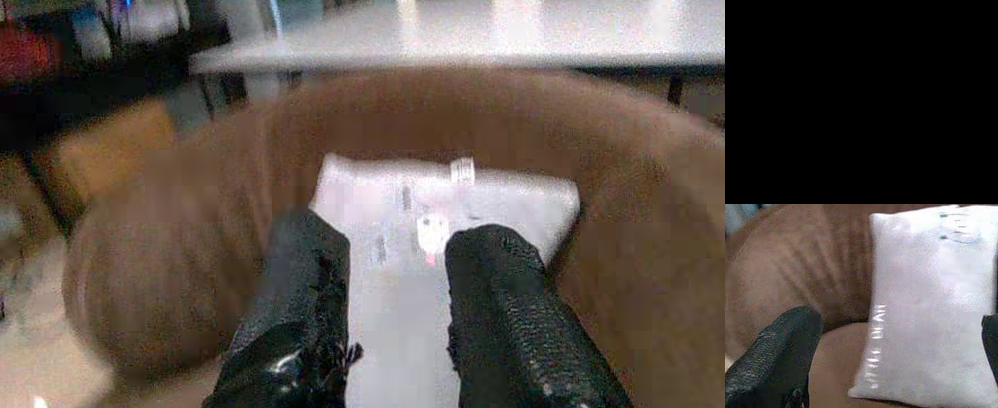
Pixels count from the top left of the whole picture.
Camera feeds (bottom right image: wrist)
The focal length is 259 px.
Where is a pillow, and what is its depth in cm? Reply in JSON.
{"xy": [935, 303], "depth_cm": 44.5}
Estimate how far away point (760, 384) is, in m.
0.060
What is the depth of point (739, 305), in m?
0.526
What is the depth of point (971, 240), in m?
0.464
